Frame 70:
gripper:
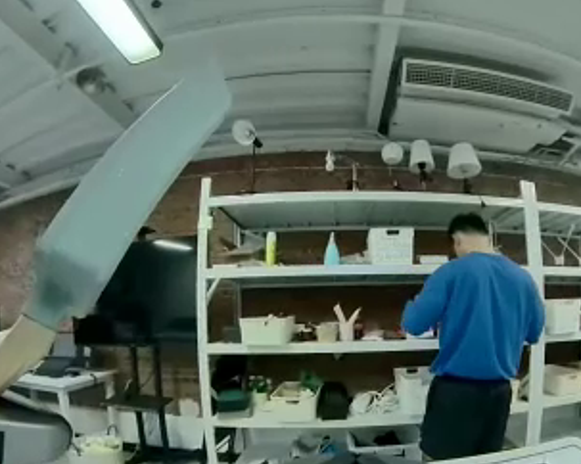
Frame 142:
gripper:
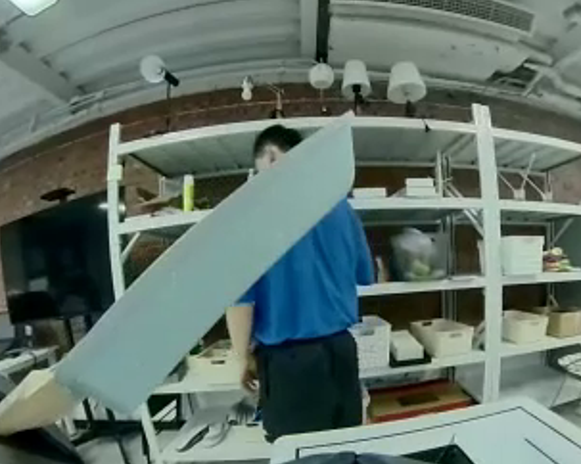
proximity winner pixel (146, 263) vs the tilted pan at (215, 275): tilted pan at (215, 275)
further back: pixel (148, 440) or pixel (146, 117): pixel (146, 117)
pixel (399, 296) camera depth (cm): 195
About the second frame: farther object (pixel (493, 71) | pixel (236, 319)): pixel (493, 71)
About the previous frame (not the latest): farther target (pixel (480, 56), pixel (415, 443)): pixel (480, 56)
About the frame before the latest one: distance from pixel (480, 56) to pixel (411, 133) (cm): 78
